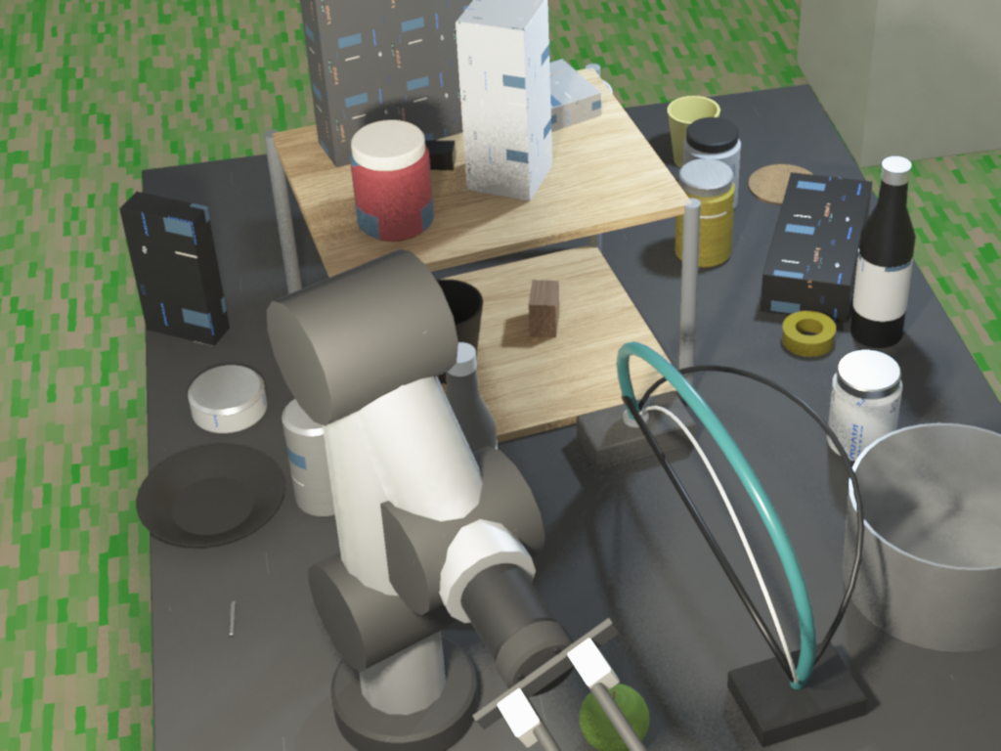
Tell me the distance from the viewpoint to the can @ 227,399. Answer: 1.93 meters.
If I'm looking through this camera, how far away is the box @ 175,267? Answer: 1.99 meters.
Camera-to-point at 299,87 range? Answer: 4.24 meters.
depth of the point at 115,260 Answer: 3.72 meters.
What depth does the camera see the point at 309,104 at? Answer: 4.18 meters.
